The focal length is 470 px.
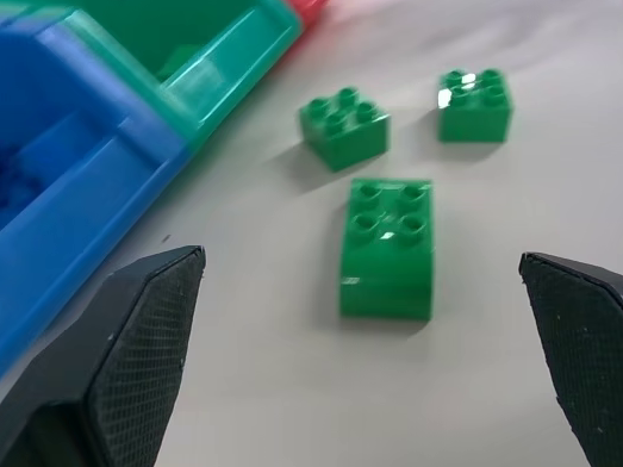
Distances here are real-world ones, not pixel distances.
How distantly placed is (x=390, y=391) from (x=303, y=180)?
0.112m

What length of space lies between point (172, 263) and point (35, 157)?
0.439 ft

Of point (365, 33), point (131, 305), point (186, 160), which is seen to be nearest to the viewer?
point (131, 305)

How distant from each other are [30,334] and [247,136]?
14.9 centimetres

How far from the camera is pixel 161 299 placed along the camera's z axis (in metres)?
0.078

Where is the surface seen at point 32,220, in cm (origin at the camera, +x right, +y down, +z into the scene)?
(-8.5, -0.4, 14.5)

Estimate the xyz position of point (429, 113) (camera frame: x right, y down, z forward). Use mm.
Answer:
(62, -63, 246)

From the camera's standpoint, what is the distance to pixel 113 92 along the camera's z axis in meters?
0.172

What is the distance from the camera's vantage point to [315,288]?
176mm

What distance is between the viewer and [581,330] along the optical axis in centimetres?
7.8

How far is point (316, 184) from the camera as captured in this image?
219mm

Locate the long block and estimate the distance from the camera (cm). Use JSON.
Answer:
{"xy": [387, 248], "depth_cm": 15.4}

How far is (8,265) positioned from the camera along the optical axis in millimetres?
138

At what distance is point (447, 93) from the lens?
22.0 cm

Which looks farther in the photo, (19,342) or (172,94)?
(172,94)

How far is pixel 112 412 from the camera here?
0.061 meters

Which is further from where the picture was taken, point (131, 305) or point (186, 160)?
point (186, 160)

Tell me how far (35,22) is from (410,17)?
0.245 meters
